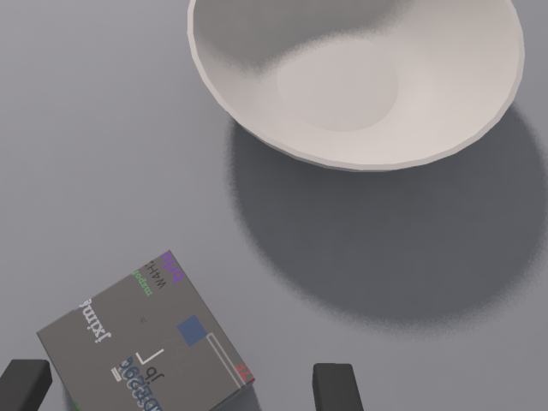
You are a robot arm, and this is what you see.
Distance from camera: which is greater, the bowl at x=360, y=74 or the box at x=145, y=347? The bowl, I'd say.
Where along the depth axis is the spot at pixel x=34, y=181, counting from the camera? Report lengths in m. Maybe 0.281 metres.
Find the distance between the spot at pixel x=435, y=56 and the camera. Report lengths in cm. The depth is 31.9 centimetres.
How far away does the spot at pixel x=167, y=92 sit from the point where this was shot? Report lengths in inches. The camera is 12.3 inches from the spot at pixel x=167, y=92.
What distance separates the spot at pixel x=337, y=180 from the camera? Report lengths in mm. Estimated at 296 millimetres.
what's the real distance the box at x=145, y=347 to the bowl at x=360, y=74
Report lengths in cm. That's roughly 20.9 centimetres.
